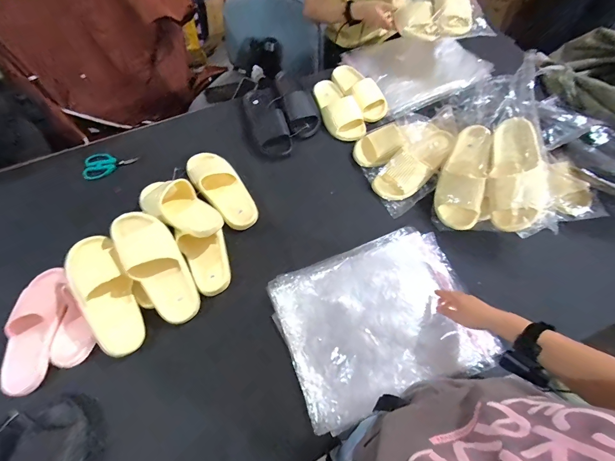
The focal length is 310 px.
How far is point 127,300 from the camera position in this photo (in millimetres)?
682

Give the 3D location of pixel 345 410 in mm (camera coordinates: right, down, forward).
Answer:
(75, 350, 602)

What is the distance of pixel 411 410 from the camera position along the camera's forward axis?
0.417m

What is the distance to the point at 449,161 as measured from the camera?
76.8 cm

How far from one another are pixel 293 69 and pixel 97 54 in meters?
0.787

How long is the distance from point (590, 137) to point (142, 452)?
1.279m

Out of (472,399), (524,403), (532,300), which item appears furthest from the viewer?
(532,300)

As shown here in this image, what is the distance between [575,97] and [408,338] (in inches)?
33.33

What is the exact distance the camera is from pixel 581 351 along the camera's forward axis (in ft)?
1.463

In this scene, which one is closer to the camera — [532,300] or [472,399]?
[472,399]

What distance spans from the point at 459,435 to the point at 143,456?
2.001ft

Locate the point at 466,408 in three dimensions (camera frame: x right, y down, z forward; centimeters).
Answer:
(20.7, 23.3, 40.3)

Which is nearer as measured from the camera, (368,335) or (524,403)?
(524,403)

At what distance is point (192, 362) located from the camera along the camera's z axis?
70.0 centimetres

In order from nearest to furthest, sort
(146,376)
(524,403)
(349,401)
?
(524,403) < (349,401) < (146,376)

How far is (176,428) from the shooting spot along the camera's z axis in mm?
651

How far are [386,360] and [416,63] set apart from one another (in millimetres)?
920

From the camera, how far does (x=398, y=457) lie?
0.339 m

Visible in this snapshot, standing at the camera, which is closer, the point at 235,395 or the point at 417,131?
the point at 235,395

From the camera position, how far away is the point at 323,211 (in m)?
0.875

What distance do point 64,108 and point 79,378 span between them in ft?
3.640

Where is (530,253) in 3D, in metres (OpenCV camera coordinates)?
(0.539, 0.057, 0.746)

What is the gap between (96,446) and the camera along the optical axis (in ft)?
1.957
